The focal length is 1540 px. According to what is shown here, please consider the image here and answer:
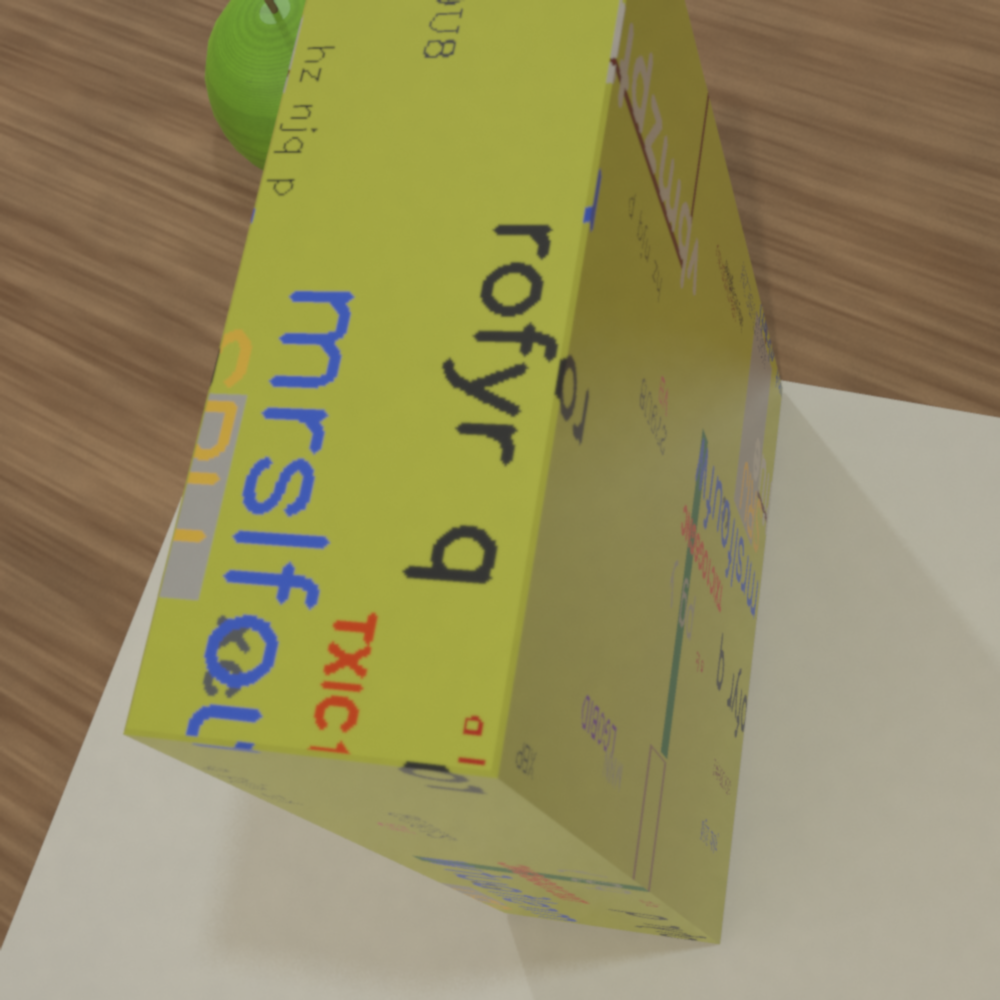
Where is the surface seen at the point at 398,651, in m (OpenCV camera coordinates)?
(-0.014, 0.021, 0.214)

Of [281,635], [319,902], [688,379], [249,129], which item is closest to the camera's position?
[281,635]

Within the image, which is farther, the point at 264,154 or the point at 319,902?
the point at 264,154

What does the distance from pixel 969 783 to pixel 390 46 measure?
9.39 inches

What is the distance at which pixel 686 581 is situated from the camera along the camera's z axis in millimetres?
320

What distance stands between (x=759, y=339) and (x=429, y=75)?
6.51 inches

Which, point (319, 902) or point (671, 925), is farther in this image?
point (319, 902)

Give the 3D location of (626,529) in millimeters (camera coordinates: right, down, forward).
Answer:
(22, 5, 266)

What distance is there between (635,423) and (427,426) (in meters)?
0.054

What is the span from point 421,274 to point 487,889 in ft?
0.555

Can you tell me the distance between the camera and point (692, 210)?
0.305 metres

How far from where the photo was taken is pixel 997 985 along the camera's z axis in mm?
367

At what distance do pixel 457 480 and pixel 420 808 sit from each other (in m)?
0.057

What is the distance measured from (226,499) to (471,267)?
0.168ft

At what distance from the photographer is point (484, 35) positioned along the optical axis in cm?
25.0

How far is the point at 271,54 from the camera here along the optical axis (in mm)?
460

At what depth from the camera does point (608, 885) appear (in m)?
0.303

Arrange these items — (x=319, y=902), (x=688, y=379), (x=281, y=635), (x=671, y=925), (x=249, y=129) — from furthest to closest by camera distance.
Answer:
(x=249, y=129) > (x=319, y=902) > (x=671, y=925) > (x=688, y=379) > (x=281, y=635)

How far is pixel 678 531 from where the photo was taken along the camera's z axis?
0.309 metres

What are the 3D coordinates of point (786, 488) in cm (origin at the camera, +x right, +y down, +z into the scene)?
(8.0, -0.3, 42.7)

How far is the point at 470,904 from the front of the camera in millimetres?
409

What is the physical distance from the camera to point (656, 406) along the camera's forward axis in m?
0.283

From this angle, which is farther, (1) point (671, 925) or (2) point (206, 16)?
(2) point (206, 16)
